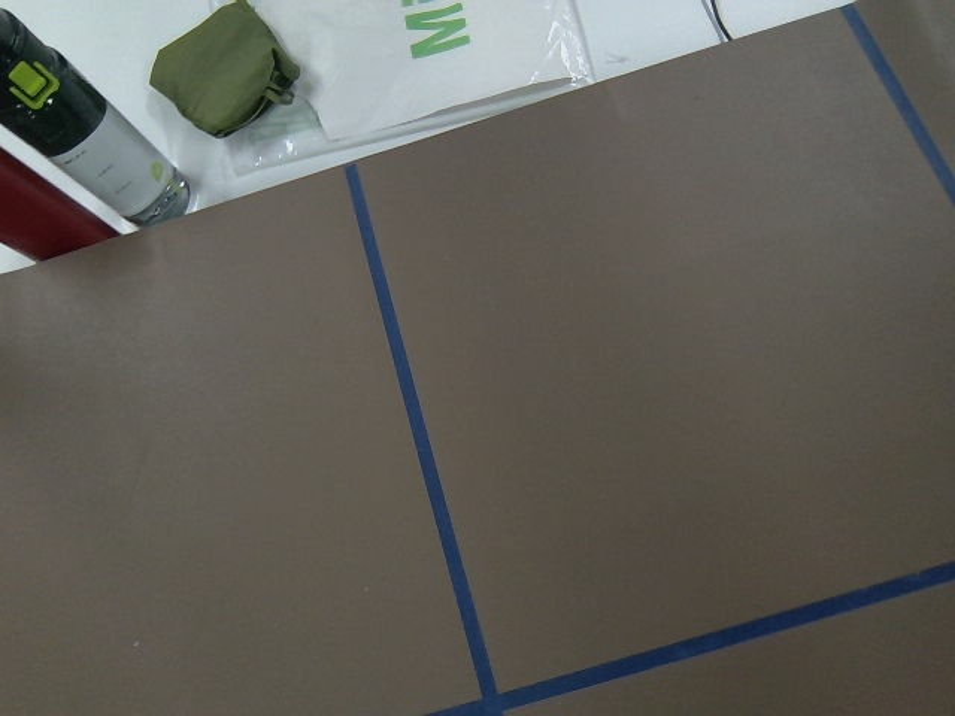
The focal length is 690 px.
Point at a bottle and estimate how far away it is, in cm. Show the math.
Location: (51, 108)
Endpoints: (51, 160), (103, 97)
Apparent span = √((103 − 51)² + (160 − 97)²) = 82 px
True span ≈ 6.4 cm
Distance = focal length × true span / apparent span = 690 × 6.4 / 82 = 53.9 cm
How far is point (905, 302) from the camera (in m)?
0.462
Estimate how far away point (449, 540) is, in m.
0.456
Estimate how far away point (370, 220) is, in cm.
52.9
